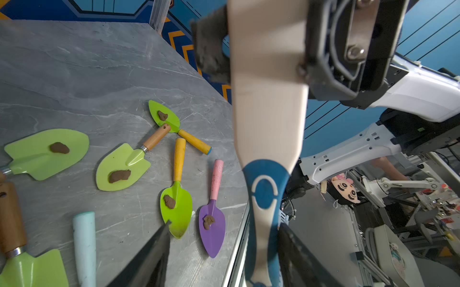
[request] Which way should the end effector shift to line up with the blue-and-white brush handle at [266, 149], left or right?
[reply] right
